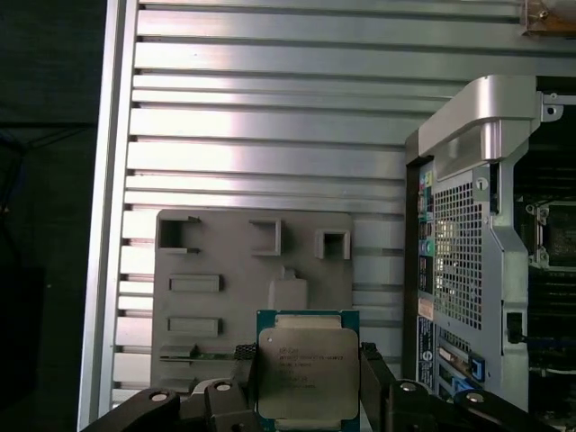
1. Please identify which of the cpu located at (308, 364) and point (374, 109) is nearest the camera.
cpu located at (308, 364)
2. Could you estimate how far point (435, 181) is from the camera? (in mm) Number only.
347
3. depth check: point (113, 125) vs point (262, 252), which is farther
point (113, 125)
4. From where this photo was taken, how far away is point (226, 308)? (in mm) Number only.
391
